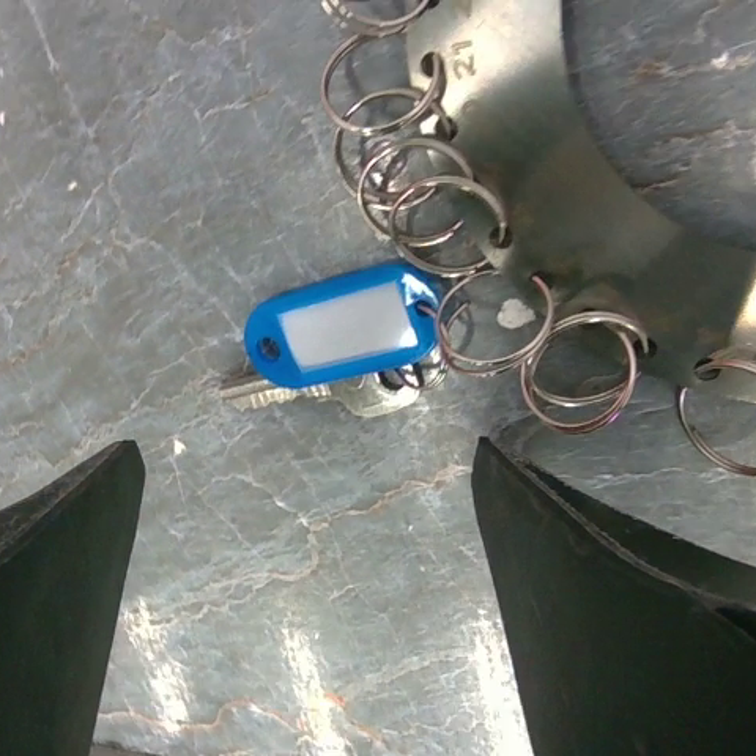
Prompt: Which side edge of the image, right or left, would the silver key @ column 248, row 392 reach if pushed sideways along the longest route out?
[a] right
[b] left
Response: [a] right

Prompt: Which way should the silver key @ column 248, row 392 slide to reach the nearer side edge of the photo, right or left?
[a] left
[b] right
Response: [a] left

